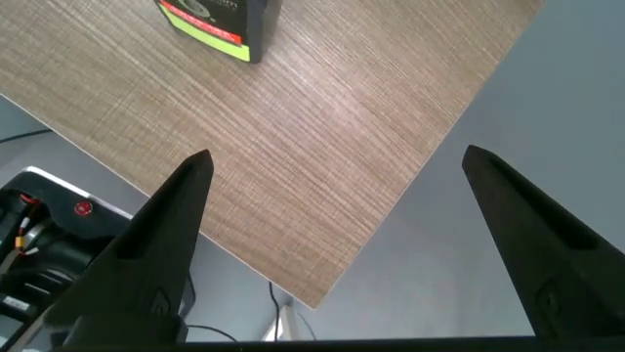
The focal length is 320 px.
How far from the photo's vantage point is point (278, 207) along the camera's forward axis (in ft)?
0.774

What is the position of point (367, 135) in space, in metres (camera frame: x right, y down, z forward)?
(0.044, -0.030, 0.247)

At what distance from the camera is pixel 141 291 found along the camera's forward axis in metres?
0.070

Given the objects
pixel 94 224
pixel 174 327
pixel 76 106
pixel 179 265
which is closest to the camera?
pixel 174 327

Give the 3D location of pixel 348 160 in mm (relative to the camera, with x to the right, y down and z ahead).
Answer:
(29, -11, 245)

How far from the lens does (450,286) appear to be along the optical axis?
102.8 cm

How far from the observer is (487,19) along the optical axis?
0.261 m

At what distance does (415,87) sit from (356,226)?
0.119 meters

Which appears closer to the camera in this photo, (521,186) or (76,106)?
(521,186)

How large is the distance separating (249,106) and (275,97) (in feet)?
0.066

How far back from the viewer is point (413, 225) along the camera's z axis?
38.82 inches

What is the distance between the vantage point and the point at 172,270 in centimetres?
8.8

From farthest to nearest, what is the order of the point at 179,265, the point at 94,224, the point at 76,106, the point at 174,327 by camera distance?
the point at 94,224
the point at 76,106
the point at 179,265
the point at 174,327

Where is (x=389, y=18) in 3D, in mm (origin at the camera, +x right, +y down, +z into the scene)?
(61, -120, 244)

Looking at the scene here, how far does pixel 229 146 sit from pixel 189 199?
12.4 centimetres

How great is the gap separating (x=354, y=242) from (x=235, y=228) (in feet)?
0.301

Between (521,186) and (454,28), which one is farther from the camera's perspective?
(454,28)

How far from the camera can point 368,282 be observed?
956 mm

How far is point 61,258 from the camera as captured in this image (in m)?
0.730

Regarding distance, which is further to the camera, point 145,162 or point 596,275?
point 145,162

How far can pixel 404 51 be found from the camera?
0.248 metres

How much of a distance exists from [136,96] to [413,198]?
89.5cm

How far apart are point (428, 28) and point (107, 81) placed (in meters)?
0.236
